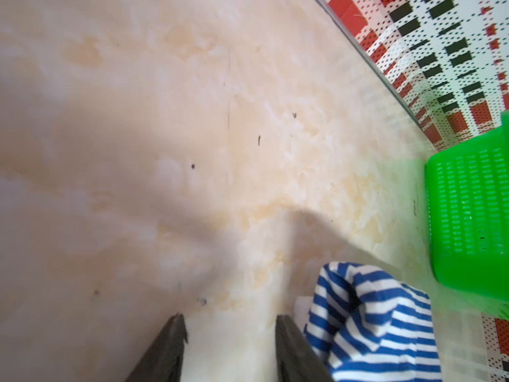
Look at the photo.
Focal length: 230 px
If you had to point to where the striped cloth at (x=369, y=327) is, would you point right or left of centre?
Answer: right
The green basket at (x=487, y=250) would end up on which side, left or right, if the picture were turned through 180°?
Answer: left
